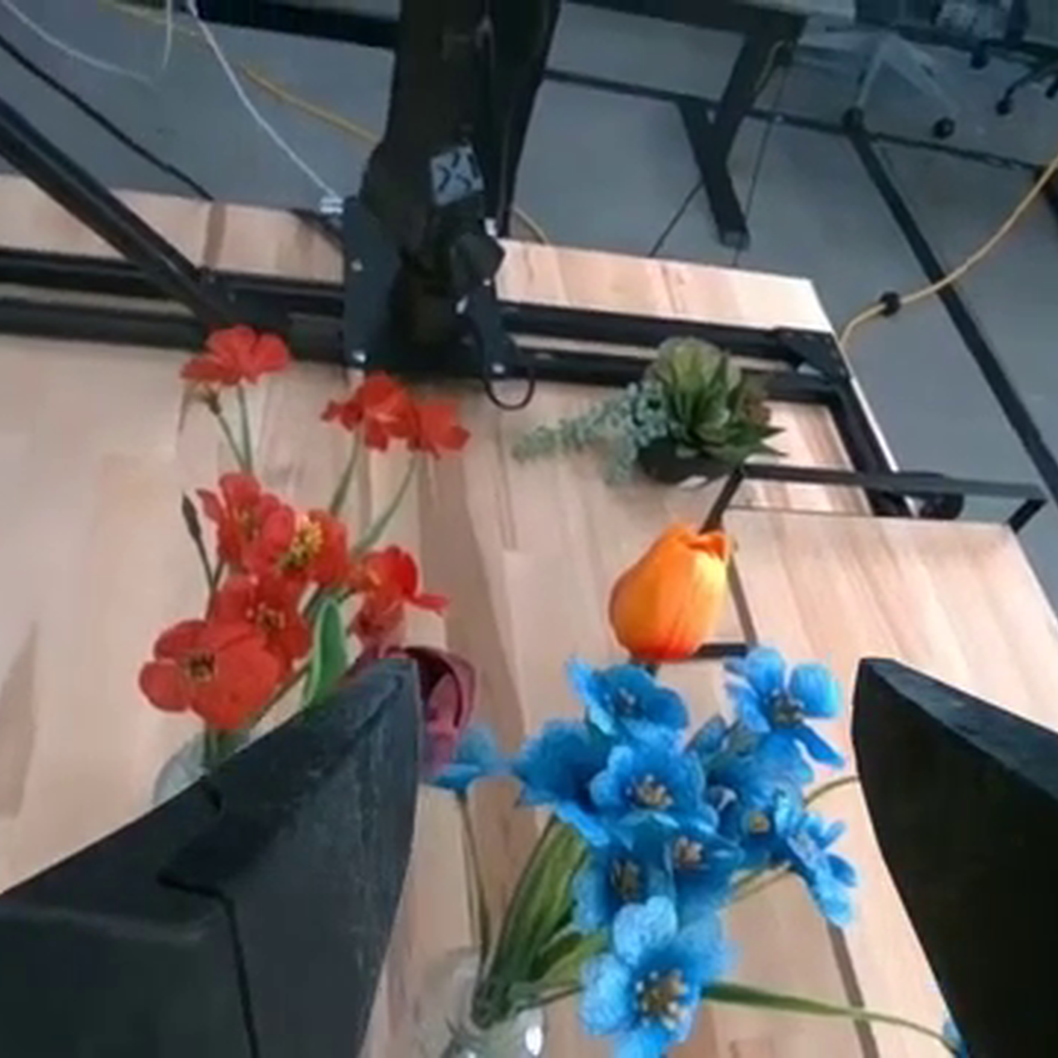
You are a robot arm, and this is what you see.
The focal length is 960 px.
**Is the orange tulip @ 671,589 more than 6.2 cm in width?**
no

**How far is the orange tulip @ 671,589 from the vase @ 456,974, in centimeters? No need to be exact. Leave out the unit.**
19

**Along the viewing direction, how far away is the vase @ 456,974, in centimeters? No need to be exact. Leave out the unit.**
36

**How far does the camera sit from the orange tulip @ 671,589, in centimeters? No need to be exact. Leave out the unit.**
29

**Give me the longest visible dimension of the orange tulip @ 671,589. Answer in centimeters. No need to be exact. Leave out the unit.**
5

